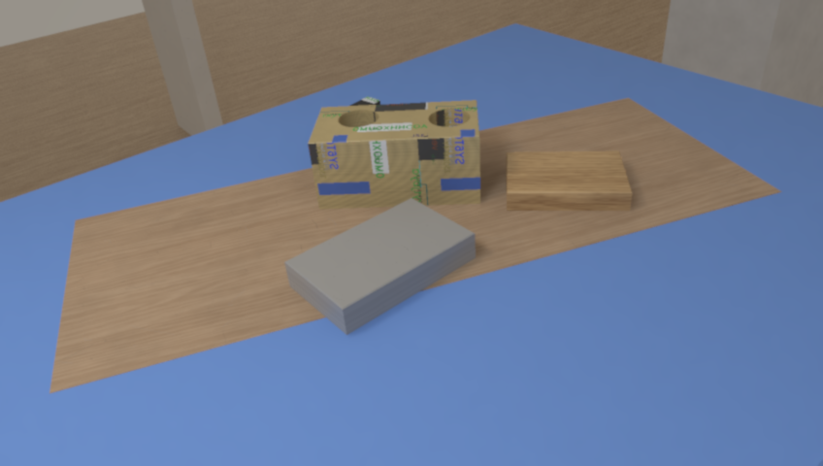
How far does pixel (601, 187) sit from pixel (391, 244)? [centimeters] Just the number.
17
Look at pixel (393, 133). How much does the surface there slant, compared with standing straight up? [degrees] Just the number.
90
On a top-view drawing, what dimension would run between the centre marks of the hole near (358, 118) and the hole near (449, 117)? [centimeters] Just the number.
7
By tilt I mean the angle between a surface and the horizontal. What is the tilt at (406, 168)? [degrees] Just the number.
90
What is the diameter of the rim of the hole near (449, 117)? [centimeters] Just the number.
3
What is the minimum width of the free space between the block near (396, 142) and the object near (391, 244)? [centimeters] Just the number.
2
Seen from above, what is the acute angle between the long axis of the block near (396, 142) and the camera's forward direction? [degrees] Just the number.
85
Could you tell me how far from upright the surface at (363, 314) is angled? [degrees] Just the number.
0
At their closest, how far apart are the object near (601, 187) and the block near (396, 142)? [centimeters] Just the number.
2
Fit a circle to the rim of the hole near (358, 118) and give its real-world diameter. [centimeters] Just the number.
3
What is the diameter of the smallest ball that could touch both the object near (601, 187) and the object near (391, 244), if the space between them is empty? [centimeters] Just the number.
6
